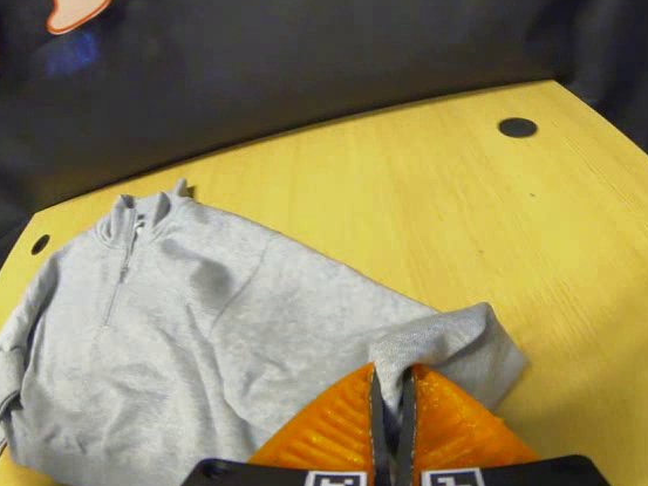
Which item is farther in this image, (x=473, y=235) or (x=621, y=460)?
(x=473, y=235)

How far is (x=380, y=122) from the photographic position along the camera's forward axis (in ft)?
1.828

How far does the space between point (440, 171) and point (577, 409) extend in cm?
33.3

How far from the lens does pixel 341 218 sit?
0.423 meters

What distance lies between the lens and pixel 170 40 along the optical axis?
46.3 cm

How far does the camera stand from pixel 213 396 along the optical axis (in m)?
0.284

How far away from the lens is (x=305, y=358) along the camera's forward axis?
28.4 cm

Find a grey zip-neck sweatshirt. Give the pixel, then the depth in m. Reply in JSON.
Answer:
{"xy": [168, 333], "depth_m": 0.344}

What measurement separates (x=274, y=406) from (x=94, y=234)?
45.1 cm

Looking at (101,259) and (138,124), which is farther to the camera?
(138,124)

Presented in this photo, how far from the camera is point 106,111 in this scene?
1.784 feet

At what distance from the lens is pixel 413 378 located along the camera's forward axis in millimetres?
124

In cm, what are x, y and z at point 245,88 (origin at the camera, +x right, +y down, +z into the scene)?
(-13.1, -26.6, 53.4)

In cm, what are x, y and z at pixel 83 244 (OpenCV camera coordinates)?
(-39.2, 1.2, 52.0)

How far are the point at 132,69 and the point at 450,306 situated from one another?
23.27 inches

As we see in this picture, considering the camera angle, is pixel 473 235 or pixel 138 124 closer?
pixel 473 235

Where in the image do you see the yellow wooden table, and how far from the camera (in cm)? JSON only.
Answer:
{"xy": [602, 250], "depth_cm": 27.7}

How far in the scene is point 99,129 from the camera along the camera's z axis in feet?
1.870

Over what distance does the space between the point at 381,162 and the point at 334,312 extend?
0.259 metres
